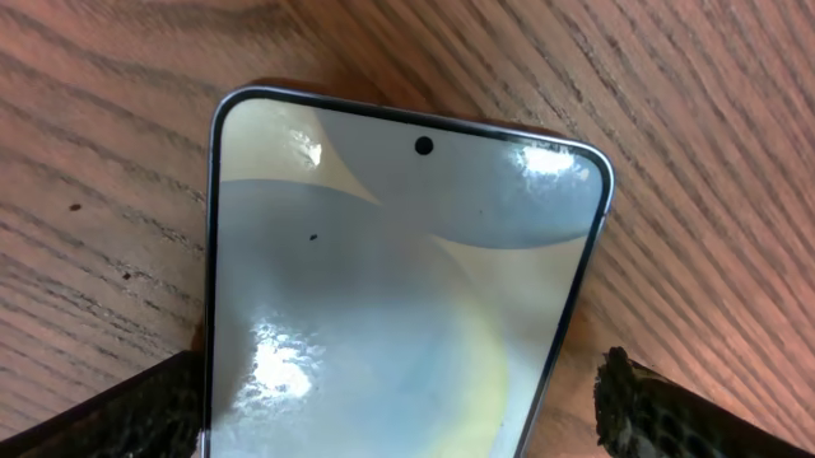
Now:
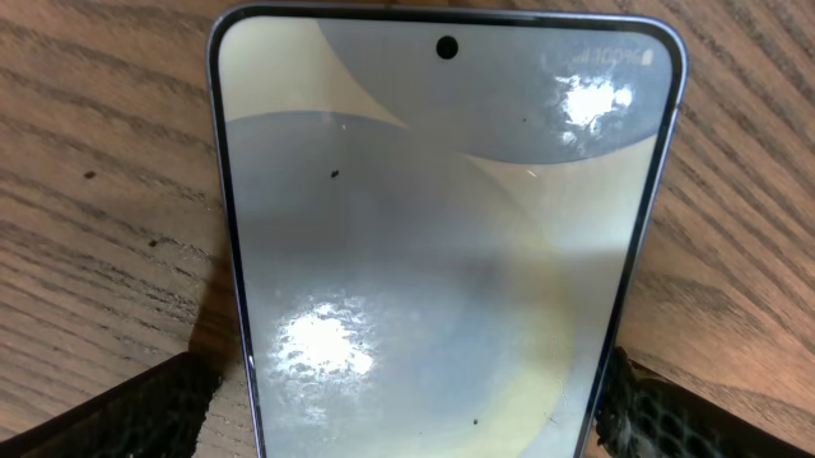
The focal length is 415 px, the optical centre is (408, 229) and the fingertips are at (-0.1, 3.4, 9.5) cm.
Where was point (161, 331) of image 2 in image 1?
[118, 359]
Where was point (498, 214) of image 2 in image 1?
[450, 283]
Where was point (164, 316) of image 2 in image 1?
[126, 345]
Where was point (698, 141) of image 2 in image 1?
[621, 239]
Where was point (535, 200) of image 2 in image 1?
[484, 277]
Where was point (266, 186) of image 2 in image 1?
[250, 240]
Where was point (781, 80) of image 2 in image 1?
[686, 199]
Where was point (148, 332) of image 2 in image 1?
[105, 359]
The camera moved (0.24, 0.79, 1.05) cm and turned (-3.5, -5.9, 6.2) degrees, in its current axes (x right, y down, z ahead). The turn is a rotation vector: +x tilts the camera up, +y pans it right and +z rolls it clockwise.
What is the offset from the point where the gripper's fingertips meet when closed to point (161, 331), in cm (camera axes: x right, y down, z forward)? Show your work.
In image 1: (118, 359)
Lens distortion: small
Without the rotation = (118, 359) rotated by (3.5, 5.9, -6.2) degrees = (195, 351)
Parallax in x = 195 - 161 = 34 px
Pixels from centre = 195 - 408 = -213 px
Depth = (focal length * move right - pixels from centre * move ahead) / parallax = (415 * 0.24 - (-213) * 1.05) / 34 = (99.6 - (-223.65)) / 34 = 323.25 / 34 = 9.5 cm
Right of the camera = (x - centre x) * depth / focal length = (161 - 408) * 9.5 / 415 = -5.7 cm
Down from the camera = (y - centre y) * depth / focal length = (331 - 229) * 9.5 / 415 = 2.3 cm
From the fingertips = (right, down, depth) - fingertips = (-5.7, 2.3, 9.5) - (-0.1, 3.4, 9.5) = (-5.6, -1.1, 0.0) cm
Is that point where the fingertips would close? no
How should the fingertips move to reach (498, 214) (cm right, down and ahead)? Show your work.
In image 1: (450, 283)
Lens distortion: small
Without the rotation = (450, 283) rotated by (3.5, 5.9, -6.2) degrees = (498, 251)
Parallax in y = 251 - 214 = 37 px
Pixels from centre = 251 - 229 = 22 px
Depth = (focal length * move down - pixels from centre * move ahead) / parallax = (415 * 0.79 - 22 * 1.05) / 37 = (327.85 - 23.1) / 37 = 304.75 / 37 = 8.2 cm
Right of the camera = (x - centre x) * depth / focal length = (498 - 408) * 8.2 / 415 = 1.8 cm
Down from the camera = (y - centre y) * depth / focal length = (214 - 229) * 8.2 / 415 = -0.3 cm
From the fingertips = (right, down, depth) - fingertips = (1.8, -0.3, 8.2) - (-0.1, 3.4, 9.5) = (1.9, -3.7, -1.3) cm
Is that point where the fingertips would close? no
